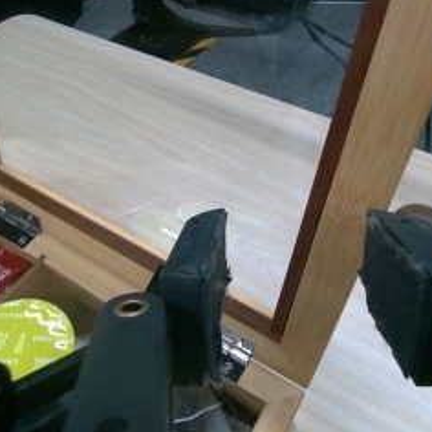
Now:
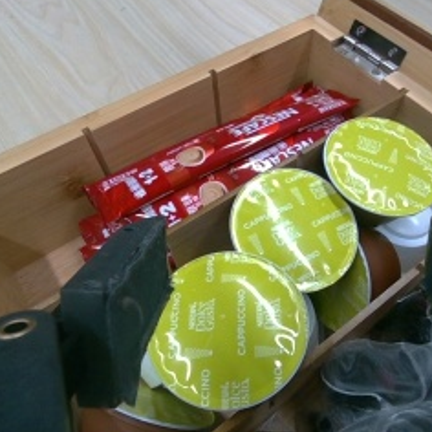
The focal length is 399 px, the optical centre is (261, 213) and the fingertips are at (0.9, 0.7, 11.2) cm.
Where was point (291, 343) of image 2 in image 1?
out of view
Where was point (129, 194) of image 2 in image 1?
out of view
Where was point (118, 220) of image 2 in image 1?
out of view
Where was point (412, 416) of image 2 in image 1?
out of view
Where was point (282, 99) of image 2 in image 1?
out of view
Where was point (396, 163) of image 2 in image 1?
[22, 352]
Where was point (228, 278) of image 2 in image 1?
out of view
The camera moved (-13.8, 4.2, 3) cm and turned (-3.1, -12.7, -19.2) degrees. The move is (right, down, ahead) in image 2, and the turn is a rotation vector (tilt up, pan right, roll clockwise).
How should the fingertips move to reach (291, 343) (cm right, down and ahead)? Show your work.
Same point in image 1: out of view, so can't triangulate
Depth by eye ≈ 12.5 cm
Right of the camera = (x − centre x) × depth ÷ focal length = (291 − 261) × 12.5 ÷ 399 = 0.9 cm
Down from the camera = (y − centre y) × depth ÷ focal length = (343 − 213) × 12.5 ÷ 399 = 4.1 cm
Offset = (right, down, depth) − fingertips = (0.9, 4.1, 12.5) − (0.9, 0.7, 11.2) = (0.0, 3.4, 1.3) cm
Would the fingertips close on that exact spot? no
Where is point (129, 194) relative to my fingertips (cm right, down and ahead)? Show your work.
Same point in image 1: out of view, so can't triangulate
Depth by eye ≈ 18.1 cm
Right of the camera = (x − centre x) × depth ÷ focal length = (129 − 261) × 18.1 ÷ 399 = -6.0 cm
Down from the camera = (y − centre y) × depth ÷ focal length = (194 − 213) × 18.1 ÷ 399 = -0.9 cm
Offset = (right, down, depth) − fingertips = (-6.0, -0.9, 18.1) − (0.9, 0.7, 11.2) = (-6.9, -1.6, 6.9) cm
Would the fingertips close on that exact spot? no
